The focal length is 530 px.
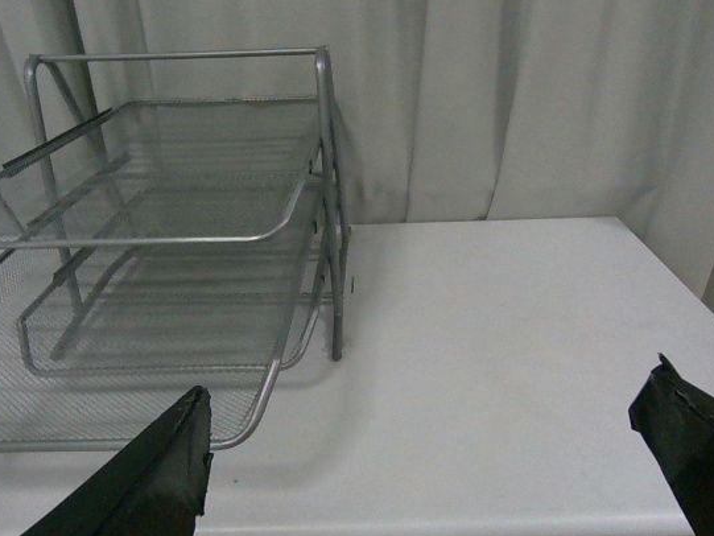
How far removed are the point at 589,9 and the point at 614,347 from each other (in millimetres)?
379

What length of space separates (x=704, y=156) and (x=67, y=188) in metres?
0.729

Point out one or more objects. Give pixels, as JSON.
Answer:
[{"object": "rack", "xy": [165, 225]}]

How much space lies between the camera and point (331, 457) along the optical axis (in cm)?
40.7

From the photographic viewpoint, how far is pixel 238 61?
61.9 cm

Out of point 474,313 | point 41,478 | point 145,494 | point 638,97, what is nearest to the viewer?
point 145,494

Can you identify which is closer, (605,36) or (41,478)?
(41,478)

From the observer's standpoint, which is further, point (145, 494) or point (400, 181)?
point (400, 181)

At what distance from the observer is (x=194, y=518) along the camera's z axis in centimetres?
9.1

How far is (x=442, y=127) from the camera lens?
2.184ft

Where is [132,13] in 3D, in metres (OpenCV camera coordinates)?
(-0.257, -0.291, 0.600)

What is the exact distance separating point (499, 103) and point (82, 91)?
506 millimetres

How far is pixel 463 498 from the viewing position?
0.373m

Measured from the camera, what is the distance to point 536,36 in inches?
23.61

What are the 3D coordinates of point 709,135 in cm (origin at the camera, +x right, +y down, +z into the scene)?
(43.1, -16.2, 63.2)

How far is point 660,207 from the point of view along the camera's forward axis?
2.335ft

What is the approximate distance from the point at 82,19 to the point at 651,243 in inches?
30.36

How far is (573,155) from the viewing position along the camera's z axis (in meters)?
0.688
